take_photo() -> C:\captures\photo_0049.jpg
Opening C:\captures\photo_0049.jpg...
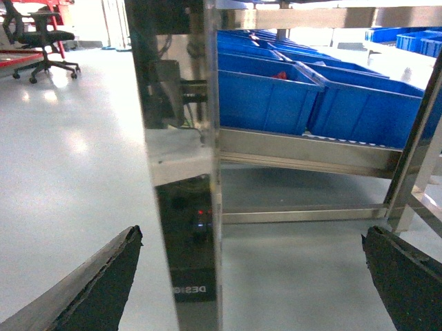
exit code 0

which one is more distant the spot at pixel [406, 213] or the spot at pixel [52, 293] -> spot at pixel [406, 213]
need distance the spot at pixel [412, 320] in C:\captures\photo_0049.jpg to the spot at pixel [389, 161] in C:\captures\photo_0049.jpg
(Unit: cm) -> 92.7
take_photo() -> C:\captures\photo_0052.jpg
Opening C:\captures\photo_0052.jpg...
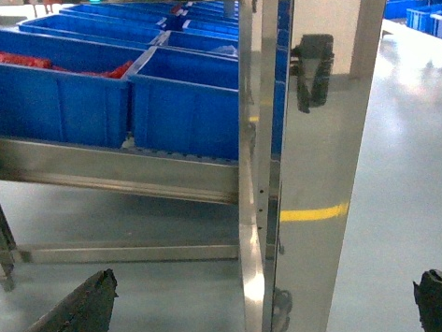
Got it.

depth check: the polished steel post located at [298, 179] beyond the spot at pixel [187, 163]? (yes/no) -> No
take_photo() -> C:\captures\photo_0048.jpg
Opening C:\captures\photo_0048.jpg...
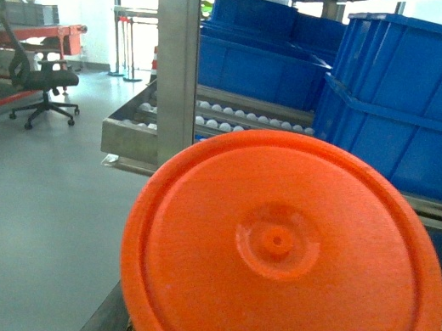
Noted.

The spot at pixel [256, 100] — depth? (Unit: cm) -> 112.3
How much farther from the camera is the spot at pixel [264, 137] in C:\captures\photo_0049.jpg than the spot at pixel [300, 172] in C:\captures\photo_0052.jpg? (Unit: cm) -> 61.9
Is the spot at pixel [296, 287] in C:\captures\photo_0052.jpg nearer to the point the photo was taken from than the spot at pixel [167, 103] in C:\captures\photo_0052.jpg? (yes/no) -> Yes
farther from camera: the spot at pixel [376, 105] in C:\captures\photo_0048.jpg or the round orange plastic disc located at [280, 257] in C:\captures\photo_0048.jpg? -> spot at pixel [376, 105] in C:\captures\photo_0048.jpg
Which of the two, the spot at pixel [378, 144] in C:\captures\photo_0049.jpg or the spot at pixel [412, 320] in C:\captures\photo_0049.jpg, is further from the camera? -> spot at pixel [378, 144] in C:\captures\photo_0049.jpg
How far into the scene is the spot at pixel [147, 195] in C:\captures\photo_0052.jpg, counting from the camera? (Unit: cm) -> 89.4
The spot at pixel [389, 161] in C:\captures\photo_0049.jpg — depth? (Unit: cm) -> 87.4
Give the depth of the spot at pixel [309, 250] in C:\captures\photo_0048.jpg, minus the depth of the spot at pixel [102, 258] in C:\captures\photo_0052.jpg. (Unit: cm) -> -87.2
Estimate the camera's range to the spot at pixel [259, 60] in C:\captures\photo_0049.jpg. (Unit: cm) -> 105.3
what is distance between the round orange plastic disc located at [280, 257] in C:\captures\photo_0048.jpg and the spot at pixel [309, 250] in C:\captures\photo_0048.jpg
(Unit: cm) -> 0.6
